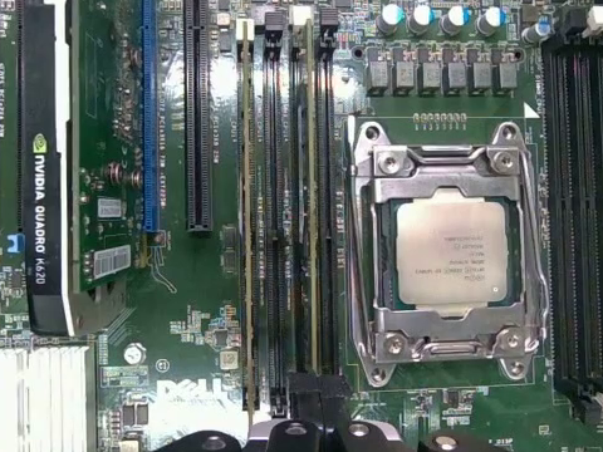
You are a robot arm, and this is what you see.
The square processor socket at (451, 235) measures 4.4 cm across.
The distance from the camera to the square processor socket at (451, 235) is 19.0 cm.
